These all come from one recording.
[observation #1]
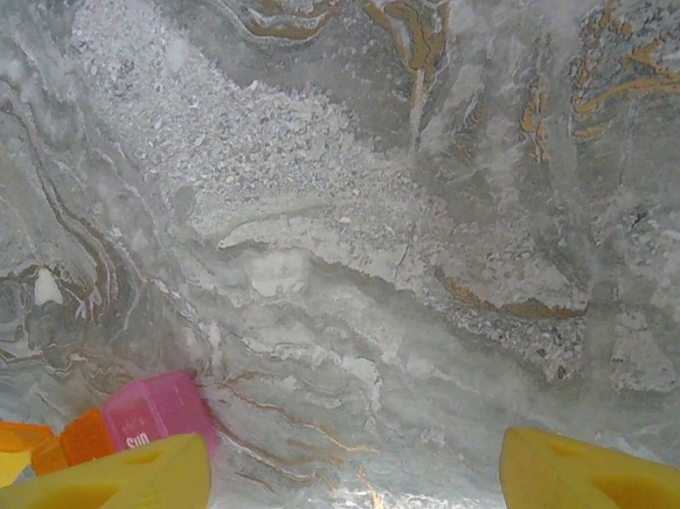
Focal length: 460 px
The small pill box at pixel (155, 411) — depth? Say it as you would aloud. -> Fifteen centimetres.
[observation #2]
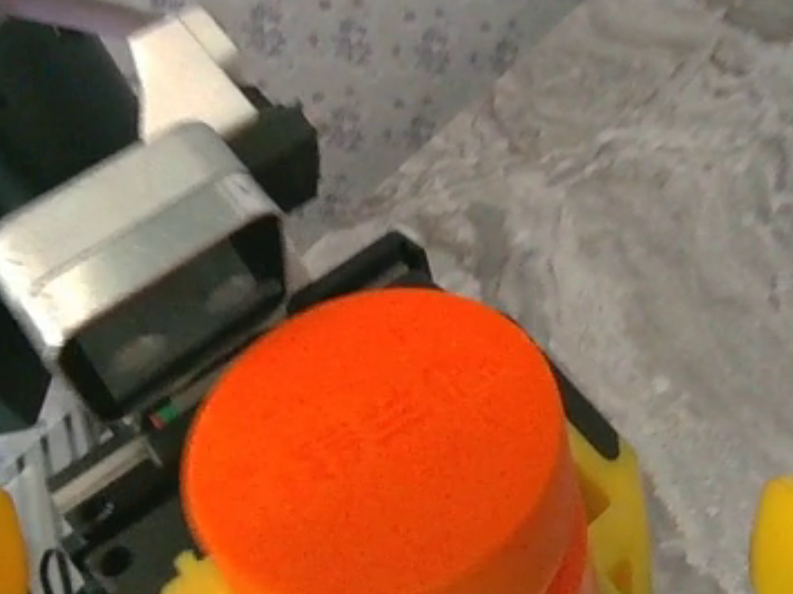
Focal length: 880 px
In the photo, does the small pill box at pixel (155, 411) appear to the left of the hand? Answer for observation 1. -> Yep.
